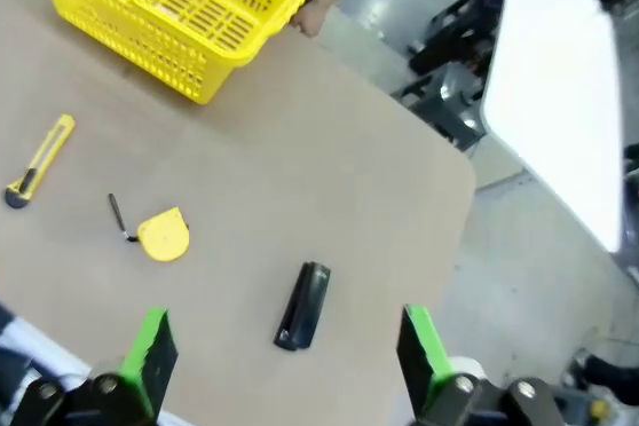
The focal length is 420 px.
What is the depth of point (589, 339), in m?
2.03
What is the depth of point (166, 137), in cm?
55.1
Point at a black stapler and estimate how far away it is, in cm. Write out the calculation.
Position in the image: (297, 329)
Edge pixels: (289, 349), (318, 263)
Size in pixels = √((318 - 289)² + (349 - 263)²) = 91 px
Real size ≈ 11.7 cm
Distance = focal length · real size / size in pixels = 420 · 11.7 / 91 = 54.0 cm
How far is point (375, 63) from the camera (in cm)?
192.3
